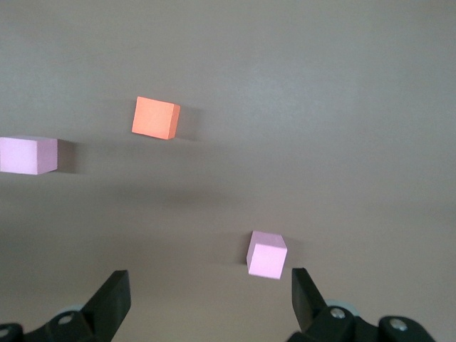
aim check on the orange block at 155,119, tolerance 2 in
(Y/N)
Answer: N
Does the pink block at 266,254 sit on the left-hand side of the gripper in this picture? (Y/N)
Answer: N
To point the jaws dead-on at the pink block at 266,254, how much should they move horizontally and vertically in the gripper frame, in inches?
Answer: right: 3.2 in / down: 5.1 in
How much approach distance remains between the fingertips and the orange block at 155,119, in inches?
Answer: 12.1 in
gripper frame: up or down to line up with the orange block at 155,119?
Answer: up
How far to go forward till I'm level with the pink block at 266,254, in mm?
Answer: 324 mm
